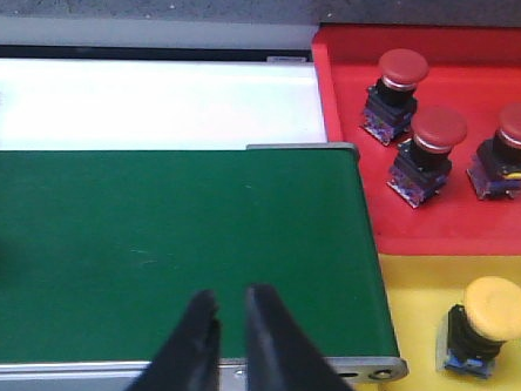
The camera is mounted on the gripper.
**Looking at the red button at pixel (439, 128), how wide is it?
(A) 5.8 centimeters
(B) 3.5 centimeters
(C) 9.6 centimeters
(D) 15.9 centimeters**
(B)

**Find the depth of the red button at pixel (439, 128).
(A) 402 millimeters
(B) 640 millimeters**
(A)

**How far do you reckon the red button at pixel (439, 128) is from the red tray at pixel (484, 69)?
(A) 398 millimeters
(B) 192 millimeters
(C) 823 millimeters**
(B)

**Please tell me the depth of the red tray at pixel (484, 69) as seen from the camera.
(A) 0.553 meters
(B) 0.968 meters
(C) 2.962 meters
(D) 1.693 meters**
(A)

